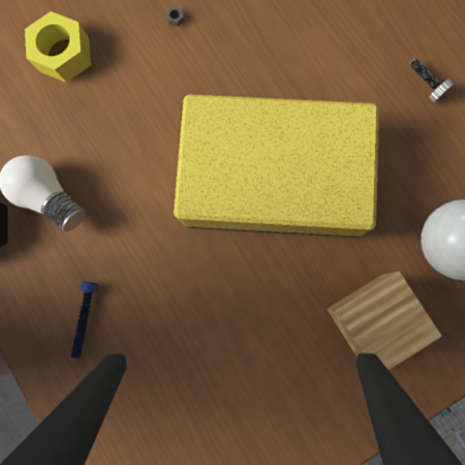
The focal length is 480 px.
What's the spacing between the jaw tips and the sponge at (278,166)?
126 millimetres.
How far apart are the jaw tips and the bolt at (83,318)?
153 millimetres.
lateral delta fingertips to the bolt at (431,80)
Right: 103 millimetres.
